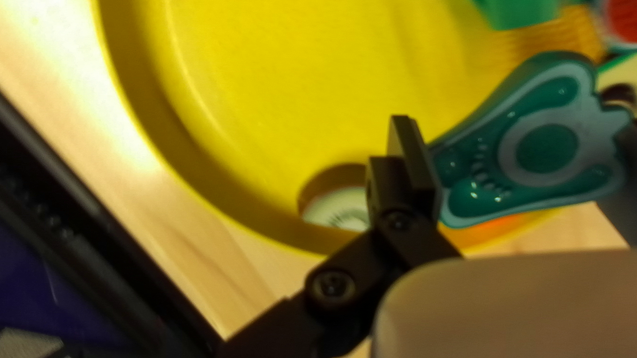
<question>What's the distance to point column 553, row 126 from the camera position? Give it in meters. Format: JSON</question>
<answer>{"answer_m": 0.137}</answer>
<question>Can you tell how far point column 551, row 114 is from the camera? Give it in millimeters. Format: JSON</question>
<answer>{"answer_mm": 135}</answer>
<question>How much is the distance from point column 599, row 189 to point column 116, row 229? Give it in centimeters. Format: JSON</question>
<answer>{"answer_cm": 21.3}</answer>
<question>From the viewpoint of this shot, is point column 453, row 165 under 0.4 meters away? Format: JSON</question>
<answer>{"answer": true}</answer>
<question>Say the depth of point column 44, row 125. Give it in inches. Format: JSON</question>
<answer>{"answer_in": 8.4}</answer>
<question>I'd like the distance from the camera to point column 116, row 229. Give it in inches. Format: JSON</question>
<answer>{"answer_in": 9.7}</answer>
